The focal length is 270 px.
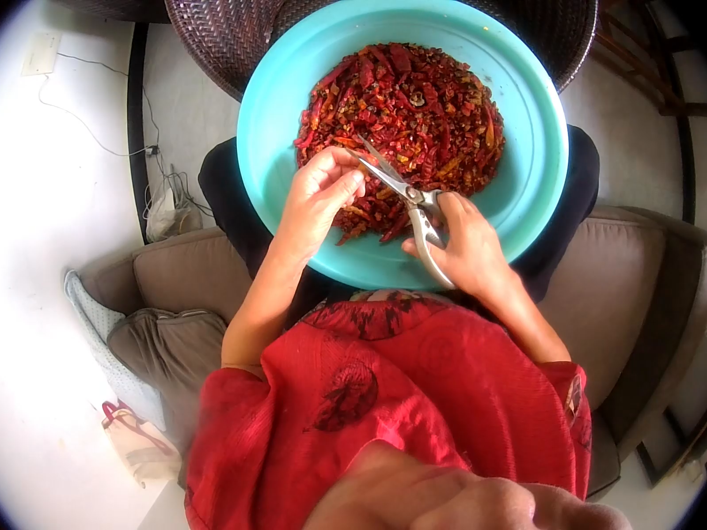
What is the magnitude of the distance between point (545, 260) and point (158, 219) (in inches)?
41.46

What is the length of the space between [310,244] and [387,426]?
0.601 ft

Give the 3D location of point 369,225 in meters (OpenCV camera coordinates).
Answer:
(0.023, -0.056, 0.378)

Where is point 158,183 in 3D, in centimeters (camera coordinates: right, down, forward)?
(-78.6, -33.7, 85.8)

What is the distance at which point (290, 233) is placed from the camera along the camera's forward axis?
263 millimetres

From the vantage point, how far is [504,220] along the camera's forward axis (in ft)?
1.055

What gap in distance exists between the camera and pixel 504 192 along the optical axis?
0.321m

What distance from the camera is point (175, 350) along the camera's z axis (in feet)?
1.784

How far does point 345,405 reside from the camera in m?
0.217

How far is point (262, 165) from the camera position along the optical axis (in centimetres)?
28.0

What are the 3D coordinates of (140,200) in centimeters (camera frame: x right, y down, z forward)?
(-89.4, -27.9, 86.0)

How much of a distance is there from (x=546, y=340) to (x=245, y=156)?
0.431 meters

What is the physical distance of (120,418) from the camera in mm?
594

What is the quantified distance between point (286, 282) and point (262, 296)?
0.039 m

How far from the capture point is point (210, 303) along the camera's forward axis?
0.541 meters

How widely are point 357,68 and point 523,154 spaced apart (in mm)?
227

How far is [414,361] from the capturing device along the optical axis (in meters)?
0.262

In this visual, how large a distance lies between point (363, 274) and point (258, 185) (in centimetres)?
17.6
